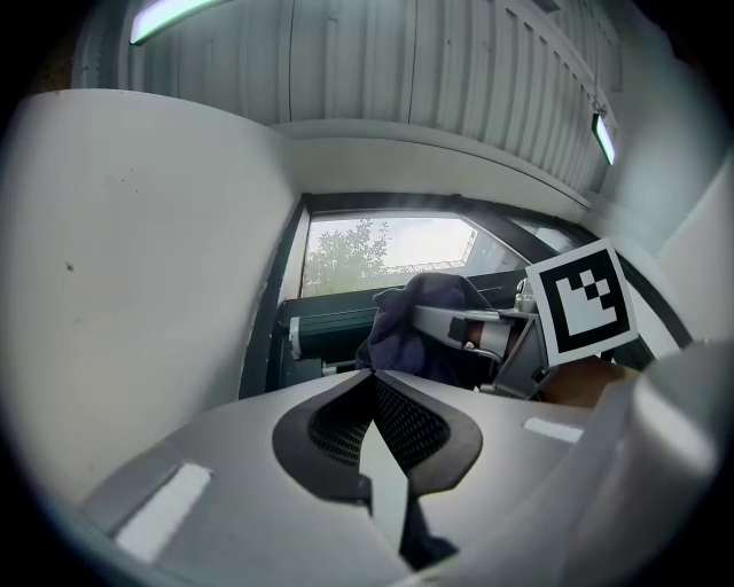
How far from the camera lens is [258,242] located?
0.275 meters

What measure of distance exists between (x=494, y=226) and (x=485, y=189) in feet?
1.708

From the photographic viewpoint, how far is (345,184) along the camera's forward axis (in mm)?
838

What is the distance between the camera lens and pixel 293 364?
190 millimetres

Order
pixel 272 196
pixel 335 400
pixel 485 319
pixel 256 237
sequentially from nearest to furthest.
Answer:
1. pixel 335 400
2. pixel 485 319
3. pixel 256 237
4. pixel 272 196

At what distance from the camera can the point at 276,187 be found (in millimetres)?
397

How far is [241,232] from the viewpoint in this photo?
0.214 metres

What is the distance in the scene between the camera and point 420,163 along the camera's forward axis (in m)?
0.834

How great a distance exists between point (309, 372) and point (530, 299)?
8.73 inches

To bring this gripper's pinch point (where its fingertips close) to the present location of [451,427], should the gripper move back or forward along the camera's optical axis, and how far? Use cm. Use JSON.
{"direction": "back", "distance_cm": 6.0}

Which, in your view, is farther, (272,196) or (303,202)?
(303,202)

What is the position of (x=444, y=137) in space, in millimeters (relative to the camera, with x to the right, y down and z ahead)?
(468, -960, 815)

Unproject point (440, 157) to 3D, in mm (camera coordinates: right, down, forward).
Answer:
(422, -785, 827)

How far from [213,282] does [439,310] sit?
0.229 meters

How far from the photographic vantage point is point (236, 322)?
0.182m

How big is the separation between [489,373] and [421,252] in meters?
0.976

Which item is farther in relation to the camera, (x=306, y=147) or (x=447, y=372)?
(x=306, y=147)

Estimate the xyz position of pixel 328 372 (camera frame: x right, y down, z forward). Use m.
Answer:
(-0.047, 0.094, 0.185)

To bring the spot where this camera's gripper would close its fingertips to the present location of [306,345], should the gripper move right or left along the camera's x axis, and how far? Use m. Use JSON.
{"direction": "left", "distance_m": 0.081}

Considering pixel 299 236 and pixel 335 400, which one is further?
pixel 299 236

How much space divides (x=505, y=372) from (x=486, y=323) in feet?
0.125

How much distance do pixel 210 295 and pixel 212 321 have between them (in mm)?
27

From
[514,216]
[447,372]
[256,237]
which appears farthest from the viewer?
[514,216]

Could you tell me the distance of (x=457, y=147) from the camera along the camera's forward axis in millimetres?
858

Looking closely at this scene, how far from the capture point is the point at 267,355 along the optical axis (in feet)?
0.601

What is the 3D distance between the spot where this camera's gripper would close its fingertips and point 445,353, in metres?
0.097

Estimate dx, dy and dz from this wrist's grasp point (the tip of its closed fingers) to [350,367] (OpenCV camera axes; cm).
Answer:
(-3.1, 3.9, 8.6)
